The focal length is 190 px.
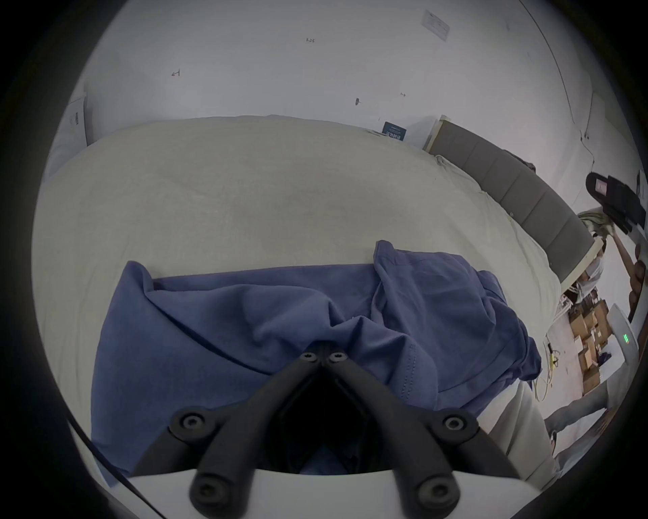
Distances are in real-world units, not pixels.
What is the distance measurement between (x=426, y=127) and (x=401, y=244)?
1.33 metres

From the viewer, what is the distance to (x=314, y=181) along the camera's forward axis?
0.961 feet

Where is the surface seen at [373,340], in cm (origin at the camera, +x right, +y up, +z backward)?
(3.2, -5.2, -11.6)

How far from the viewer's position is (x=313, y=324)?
116 mm

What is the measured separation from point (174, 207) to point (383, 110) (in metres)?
1.22

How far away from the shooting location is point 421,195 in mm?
399

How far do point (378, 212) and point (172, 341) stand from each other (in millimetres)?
294

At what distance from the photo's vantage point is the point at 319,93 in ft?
2.46

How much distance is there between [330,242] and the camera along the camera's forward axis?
0.21m

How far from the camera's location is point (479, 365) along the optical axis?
0.13 m

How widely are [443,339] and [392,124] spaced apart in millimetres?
1277

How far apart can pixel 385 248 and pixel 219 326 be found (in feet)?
0.55

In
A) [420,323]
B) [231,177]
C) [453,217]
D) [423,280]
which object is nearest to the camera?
[420,323]

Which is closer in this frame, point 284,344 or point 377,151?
point 284,344

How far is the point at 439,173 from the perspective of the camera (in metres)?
0.66

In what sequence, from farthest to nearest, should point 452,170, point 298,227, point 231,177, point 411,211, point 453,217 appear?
point 452,170 → point 453,217 → point 411,211 → point 231,177 → point 298,227

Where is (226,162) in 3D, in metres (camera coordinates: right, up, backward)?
(-0.169, 0.168, -0.274)

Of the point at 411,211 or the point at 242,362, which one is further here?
the point at 411,211

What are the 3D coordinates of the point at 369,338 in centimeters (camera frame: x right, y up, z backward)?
(2.9, -5.1, -11.7)

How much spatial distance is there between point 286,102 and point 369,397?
44.16 inches

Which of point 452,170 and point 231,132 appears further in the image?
point 452,170

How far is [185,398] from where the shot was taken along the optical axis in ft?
0.26

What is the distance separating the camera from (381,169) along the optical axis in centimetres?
43.3
